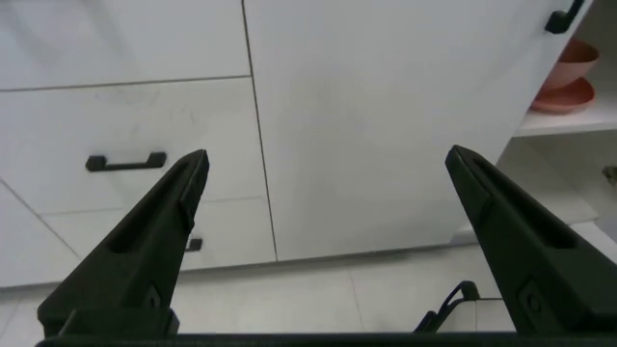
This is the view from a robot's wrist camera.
distance from the surface at (19, 333) to the surface at (363, 208) (m):
0.767
camera depth of the surface at (472, 119) (m):
0.453
depth of the surface at (601, 71) (m):
0.638
range to the surface at (128, 39) (m):
0.327
measured distance the surface at (601, 71) to the surface at (530, 282) (m):
0.818
distance from camera to the surface at (530, 282) (m):
0.081
